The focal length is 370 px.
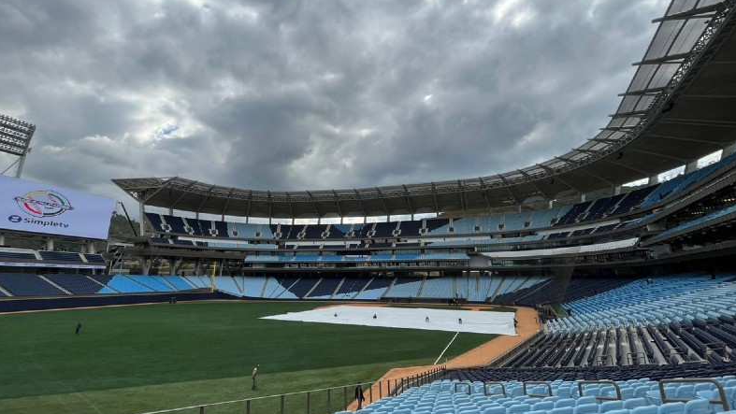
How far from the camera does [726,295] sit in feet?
68.4

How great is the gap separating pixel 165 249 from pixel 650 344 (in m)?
66.5

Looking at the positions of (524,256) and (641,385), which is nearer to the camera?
(641,385)

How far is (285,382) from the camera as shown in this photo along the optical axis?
16.2 meters

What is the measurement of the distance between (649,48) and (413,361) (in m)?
22.7

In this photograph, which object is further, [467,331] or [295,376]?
[467,331]

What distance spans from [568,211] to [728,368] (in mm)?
52977

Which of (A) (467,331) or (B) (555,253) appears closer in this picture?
(A) (467,331)

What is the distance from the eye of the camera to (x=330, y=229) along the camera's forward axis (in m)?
75.9

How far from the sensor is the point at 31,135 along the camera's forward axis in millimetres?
48739

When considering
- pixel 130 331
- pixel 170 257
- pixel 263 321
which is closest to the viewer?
pixel 130 331

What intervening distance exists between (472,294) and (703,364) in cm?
4592

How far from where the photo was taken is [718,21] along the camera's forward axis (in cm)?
1852

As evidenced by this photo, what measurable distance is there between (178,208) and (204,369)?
59.7 meters

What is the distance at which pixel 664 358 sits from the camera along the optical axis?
546 inches

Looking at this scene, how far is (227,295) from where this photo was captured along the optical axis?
204 ft

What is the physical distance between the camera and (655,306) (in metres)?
23.4

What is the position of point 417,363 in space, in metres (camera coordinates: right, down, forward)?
(2.72, 8.63, 20.78)

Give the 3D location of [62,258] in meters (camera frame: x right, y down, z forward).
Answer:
(-42.09, 7.06, 49.55)

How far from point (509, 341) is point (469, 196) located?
131ft

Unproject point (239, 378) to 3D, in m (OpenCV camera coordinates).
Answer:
(-5.82, 7.75, 16.72)

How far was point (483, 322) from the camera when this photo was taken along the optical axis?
35.4 m

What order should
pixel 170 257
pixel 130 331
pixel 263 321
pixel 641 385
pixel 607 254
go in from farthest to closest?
1. pixel 170 257
2. pixel 607 254
3. pixel 263 321
4. pixel 130 331
5. pixel 641 385
